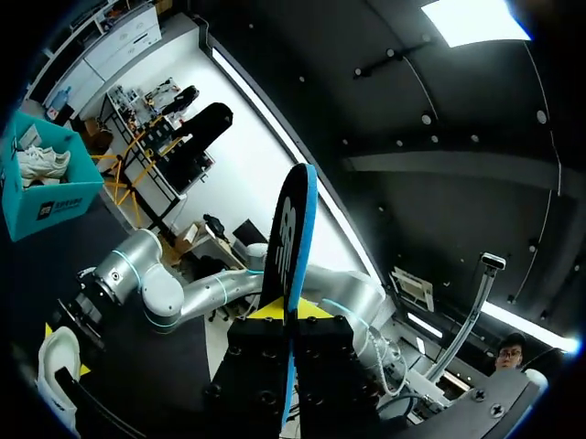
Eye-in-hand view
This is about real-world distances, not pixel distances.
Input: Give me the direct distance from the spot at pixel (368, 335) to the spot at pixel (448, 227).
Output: 9.2 feet.
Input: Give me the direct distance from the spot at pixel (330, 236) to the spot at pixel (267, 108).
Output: 8.7 feet.
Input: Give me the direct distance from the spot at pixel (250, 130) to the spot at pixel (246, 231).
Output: 5.6 feet.
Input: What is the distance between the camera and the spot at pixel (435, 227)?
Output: 8.0 feet.
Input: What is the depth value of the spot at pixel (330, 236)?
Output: 12.6 feet.
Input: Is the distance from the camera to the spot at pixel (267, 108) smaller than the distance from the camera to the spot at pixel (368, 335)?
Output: No.
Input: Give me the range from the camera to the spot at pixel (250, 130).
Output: 9.6 feet.
